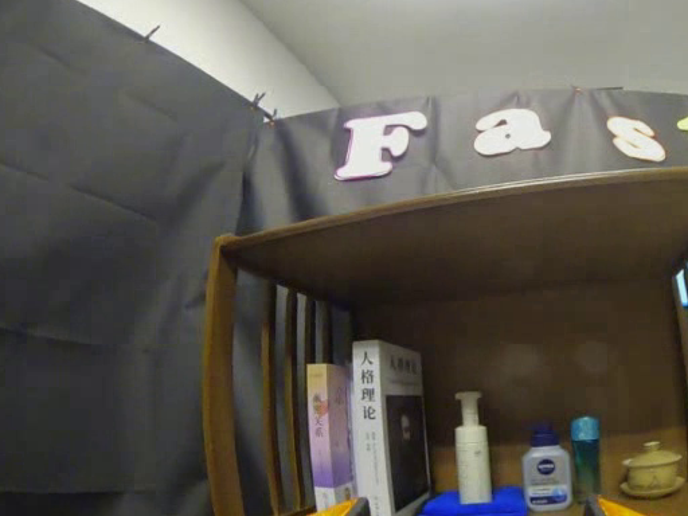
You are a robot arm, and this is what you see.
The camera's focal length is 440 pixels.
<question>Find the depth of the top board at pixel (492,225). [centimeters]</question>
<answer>Close to 43.1 cm.</answer>
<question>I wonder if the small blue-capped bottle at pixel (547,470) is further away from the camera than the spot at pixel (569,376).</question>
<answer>no</answer>
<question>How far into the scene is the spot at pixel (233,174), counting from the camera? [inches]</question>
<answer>I'd estimate 56.5 in.</answer>
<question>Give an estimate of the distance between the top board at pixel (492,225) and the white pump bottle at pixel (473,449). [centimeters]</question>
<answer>About 32.6 cm apart.</answer>
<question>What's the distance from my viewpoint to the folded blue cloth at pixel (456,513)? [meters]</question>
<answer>The camera is 0.419 m from the folded blue cloth at pixel (456,513).</answer>
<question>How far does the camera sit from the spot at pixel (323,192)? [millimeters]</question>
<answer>1444 mm, roughly.</answer>
